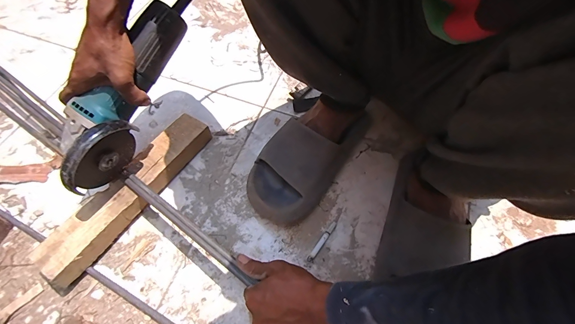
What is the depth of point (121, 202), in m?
0.434
